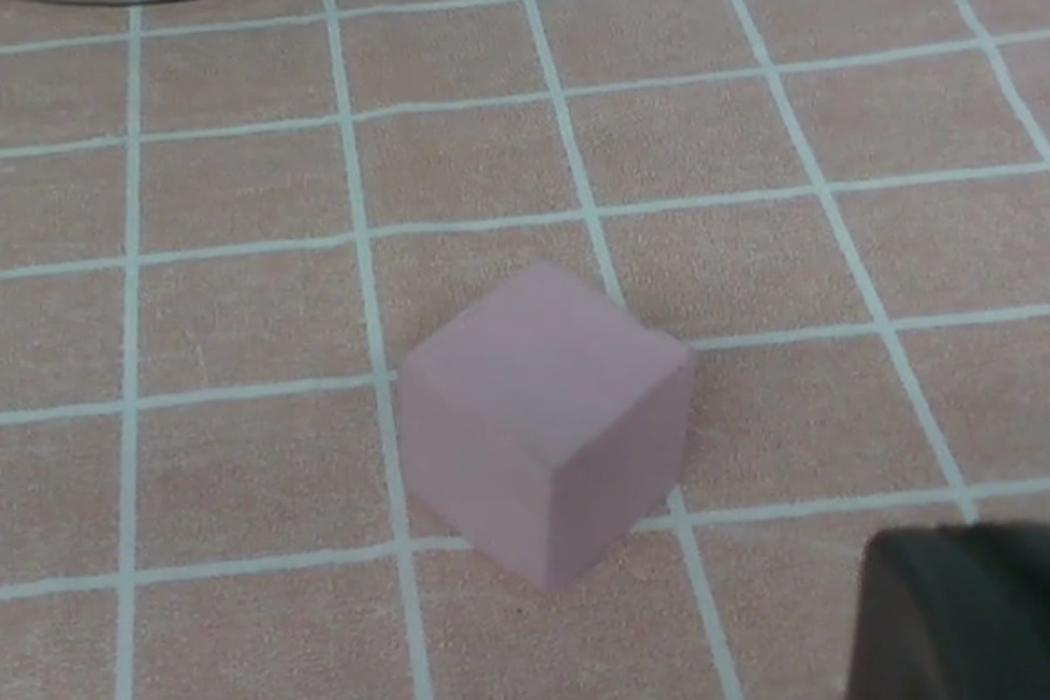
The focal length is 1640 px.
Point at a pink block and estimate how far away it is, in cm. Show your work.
Location: (544, 390)
Opposite edges: (464, 535), (617, 306)
Size in the image = sqrt((617 - 464)**2 + (535 - 306)**2) = 275 px
True size ~ 4.7 cm
Distance = focal length * true size / size in the image = 1640 * 4.7 / 275 = 28.0 cm
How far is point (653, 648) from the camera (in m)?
0.27
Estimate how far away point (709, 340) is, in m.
0.32
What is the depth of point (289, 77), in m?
0.39
